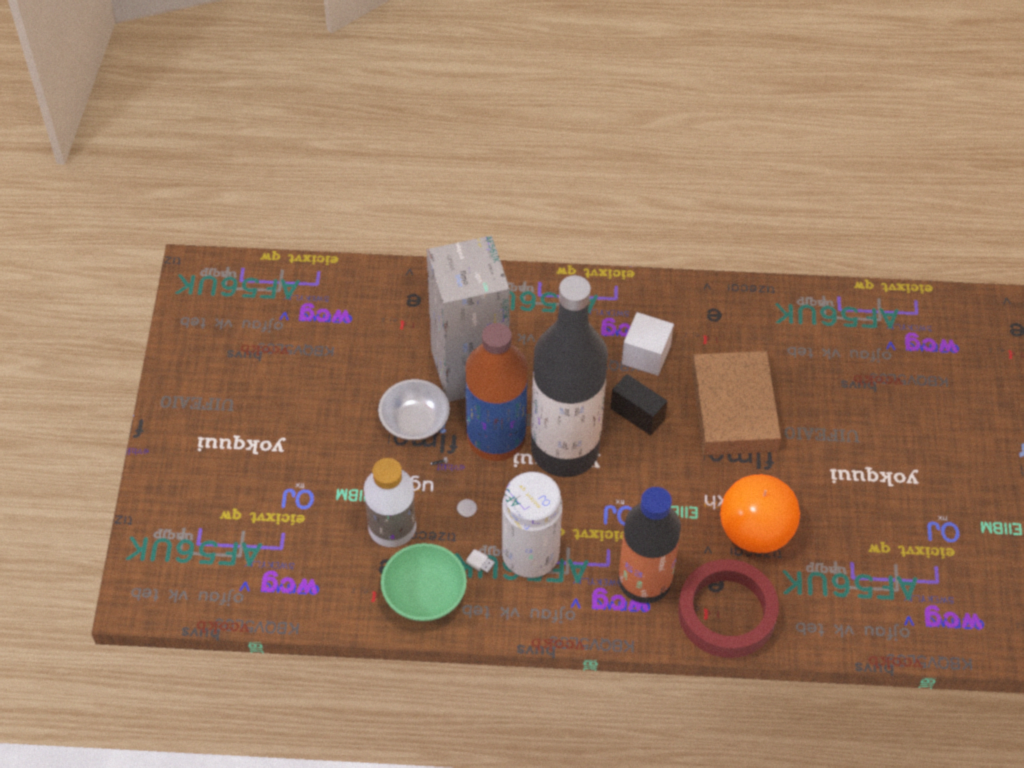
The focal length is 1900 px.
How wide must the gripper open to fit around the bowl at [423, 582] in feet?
0.3

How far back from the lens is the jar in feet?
6.3

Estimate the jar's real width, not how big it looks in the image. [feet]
0.2

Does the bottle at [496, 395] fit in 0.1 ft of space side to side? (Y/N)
N.

